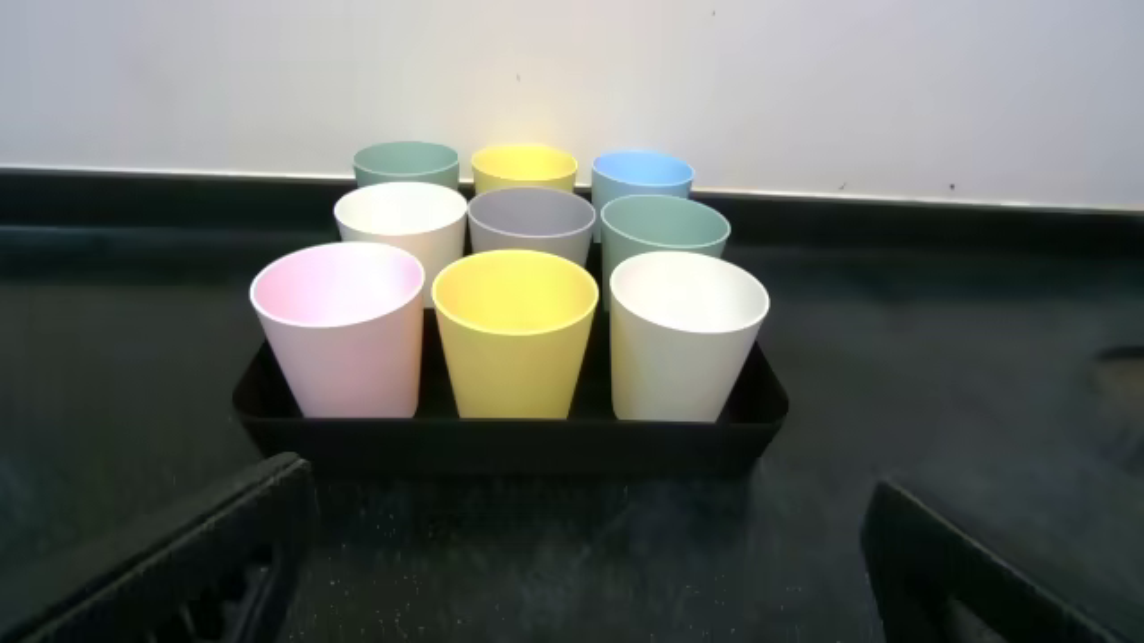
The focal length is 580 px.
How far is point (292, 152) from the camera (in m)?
0.475
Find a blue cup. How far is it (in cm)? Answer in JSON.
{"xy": [630, 163], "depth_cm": 44.5}
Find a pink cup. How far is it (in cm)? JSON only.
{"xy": [335, 295], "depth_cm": 29.1}
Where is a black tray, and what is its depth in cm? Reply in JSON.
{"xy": [435, 443], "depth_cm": 26.6}
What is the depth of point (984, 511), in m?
0.284
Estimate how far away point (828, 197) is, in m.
0.496
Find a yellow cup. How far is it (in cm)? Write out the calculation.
Pixel: (513, 295)
Endpoints: (515, 250), (515, 417)
Size in the image = 417 − 250 = 167 px
Physical size ≈ 8.2 cm
Distance = focal length × physical size / size in the image = 580 × 8.2 / 167 = 28.5 cm
